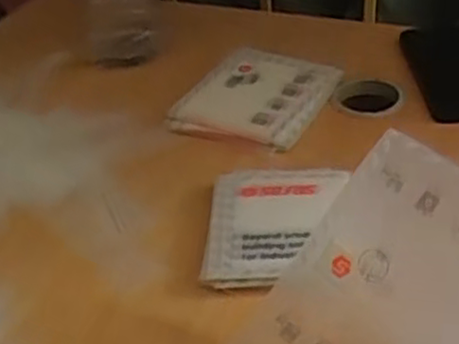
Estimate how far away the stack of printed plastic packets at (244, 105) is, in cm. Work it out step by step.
Opposite edges: (167, 122), (341, 72)
Actual span ≈ 16.1 cm
Span in the image = √((341 - 167)² + (122 - 72)²) = 181 px
Focal length ≈ 710 px
Distance from the camera = focal length · actual span / span in the image = 710 · 16.1 / 181 = 63.2 cm
